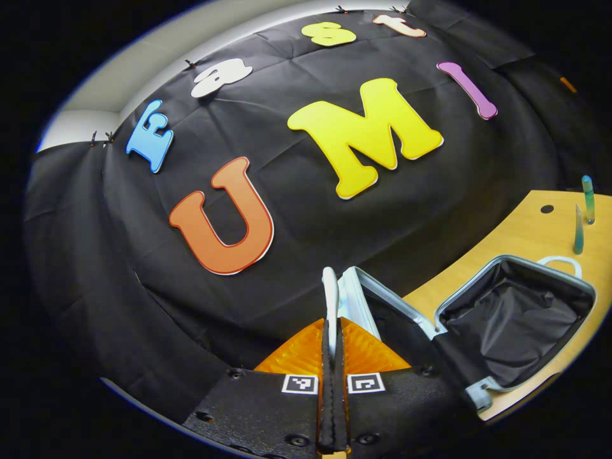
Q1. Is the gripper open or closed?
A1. The gripper looks closed, with its fingers together in the middle.

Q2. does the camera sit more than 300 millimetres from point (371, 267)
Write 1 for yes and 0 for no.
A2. 1

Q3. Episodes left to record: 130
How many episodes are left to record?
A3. 130 episodes

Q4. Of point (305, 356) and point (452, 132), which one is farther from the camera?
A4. Point (452, 132)

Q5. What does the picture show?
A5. A fisheye view from a gripper shows colorful letters spelling "Fast UMI" on black cloth, with a black-lined metal-framed object on a wooden surface at the right.

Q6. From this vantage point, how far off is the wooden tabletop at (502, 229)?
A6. Approximately 403 millimetres

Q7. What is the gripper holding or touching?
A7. Something thin and whitish

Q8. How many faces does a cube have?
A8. A cube has six faces.

